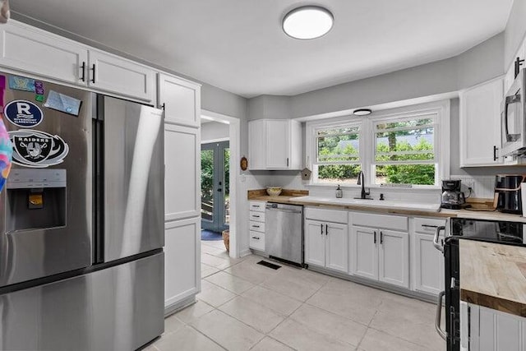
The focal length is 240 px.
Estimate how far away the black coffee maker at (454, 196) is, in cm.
265.6
